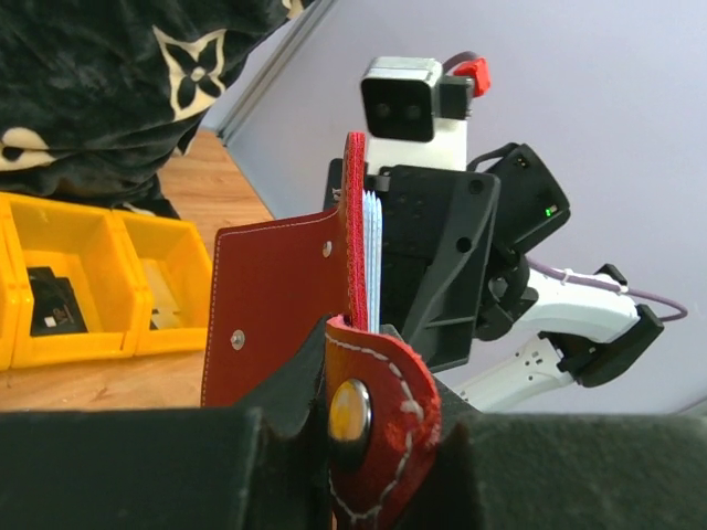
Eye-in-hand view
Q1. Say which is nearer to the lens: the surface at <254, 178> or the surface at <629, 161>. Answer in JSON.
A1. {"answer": "surface at <629, 161>"}

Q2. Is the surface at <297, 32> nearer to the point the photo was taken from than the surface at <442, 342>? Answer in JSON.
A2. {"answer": false}

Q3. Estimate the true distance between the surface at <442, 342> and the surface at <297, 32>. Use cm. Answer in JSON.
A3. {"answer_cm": 94.9}

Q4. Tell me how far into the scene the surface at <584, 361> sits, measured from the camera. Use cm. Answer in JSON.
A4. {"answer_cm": 54.0}

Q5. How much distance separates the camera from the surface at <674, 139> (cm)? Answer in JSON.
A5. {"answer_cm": 72.2}

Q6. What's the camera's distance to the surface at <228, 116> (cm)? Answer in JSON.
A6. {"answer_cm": 110.4}

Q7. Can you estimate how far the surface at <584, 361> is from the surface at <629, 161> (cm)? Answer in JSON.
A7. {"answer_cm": 39.4}

